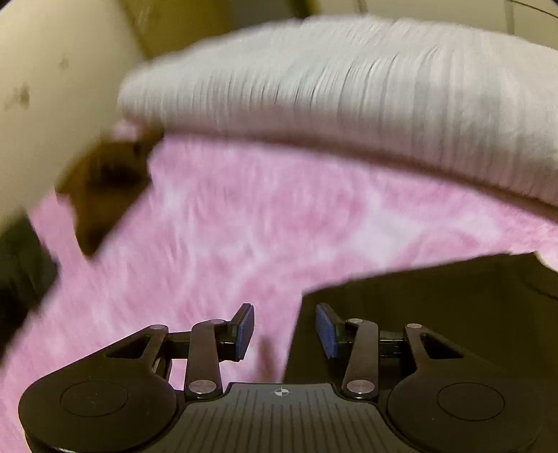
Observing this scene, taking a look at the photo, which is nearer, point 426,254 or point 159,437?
point 159,437

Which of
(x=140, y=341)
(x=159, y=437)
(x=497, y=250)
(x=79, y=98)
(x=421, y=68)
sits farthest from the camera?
(x=79, y=98)

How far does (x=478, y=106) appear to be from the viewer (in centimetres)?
16.2

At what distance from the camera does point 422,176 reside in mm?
212

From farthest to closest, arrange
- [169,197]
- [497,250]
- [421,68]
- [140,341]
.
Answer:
[169,197] > [421,68] > [497,250] > [140,341]

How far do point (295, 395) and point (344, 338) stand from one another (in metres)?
0.043

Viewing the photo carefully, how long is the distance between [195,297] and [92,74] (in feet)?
5.638

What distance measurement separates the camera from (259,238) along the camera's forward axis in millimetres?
230

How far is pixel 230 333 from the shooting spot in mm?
90

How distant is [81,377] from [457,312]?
0.598 ft

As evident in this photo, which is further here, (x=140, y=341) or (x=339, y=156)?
(x=339, y=156)

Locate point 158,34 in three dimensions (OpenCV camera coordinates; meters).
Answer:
(-0.719, -1.184, 1.164)

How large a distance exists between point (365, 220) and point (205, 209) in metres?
0.172

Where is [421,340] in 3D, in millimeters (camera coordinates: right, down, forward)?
(47, 37, 72)

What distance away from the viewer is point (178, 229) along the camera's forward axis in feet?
0.919

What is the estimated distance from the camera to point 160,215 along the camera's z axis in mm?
315

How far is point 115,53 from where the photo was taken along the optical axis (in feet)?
3.779

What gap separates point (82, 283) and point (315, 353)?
331mm

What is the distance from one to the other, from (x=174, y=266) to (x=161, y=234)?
6.3 cm

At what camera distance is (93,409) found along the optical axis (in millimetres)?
37

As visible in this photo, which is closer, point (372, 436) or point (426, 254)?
point (372, 436)

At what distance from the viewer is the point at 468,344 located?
4.61 inches

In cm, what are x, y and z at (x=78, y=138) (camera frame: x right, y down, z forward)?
(-121.3, -56.7, 120.8)
